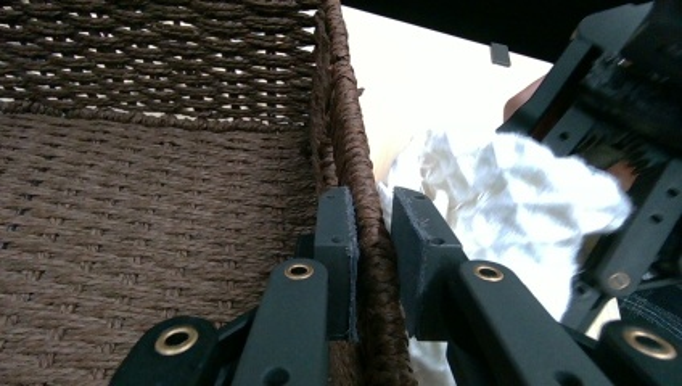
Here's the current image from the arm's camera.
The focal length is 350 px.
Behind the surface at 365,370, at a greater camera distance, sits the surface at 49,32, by 13.0 cm.
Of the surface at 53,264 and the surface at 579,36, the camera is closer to the surface at 579,36.
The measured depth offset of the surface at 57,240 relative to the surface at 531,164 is 8.3 cm.
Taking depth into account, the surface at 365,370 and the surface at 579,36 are 13.4 cm apart.
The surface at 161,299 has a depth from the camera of 19.5 cm.
